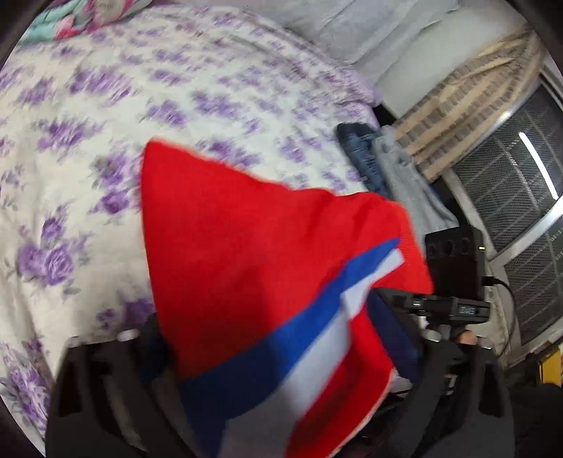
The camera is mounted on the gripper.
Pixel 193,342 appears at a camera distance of 93 mm.
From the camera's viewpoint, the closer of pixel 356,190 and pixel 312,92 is pixel 356,190.
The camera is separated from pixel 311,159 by 295 mm.
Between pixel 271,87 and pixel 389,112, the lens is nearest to pixel 271,87.
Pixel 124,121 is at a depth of 133 mm.
